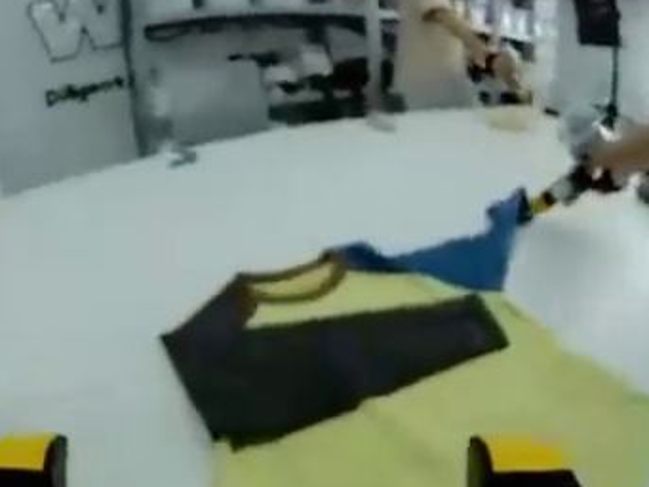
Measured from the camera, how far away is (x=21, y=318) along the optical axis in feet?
1.294

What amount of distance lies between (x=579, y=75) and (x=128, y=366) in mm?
5251

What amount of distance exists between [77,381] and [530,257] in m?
0.580

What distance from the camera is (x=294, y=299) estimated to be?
0.438m

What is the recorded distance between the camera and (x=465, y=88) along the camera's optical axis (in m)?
1.664

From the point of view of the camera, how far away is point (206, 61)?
2527mm

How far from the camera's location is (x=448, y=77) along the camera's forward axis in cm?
160.7

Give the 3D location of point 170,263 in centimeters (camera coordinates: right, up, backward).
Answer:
(-20.5, -2.6, -51.4)

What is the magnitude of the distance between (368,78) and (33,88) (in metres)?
2.226

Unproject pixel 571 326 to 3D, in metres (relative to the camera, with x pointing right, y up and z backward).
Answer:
(0.286, -0.088, -0.394)

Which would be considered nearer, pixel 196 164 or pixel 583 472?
pixel 583 472

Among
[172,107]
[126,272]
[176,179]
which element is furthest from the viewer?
[172,107]

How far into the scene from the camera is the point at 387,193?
2.384 feet

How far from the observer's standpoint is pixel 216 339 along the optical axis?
0.376 m

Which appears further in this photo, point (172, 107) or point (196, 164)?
point (172, 107)

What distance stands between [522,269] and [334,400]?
33.2 cm

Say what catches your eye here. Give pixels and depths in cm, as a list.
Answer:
- shirt (410, 455): 26.6 cm

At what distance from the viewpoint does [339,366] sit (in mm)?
348
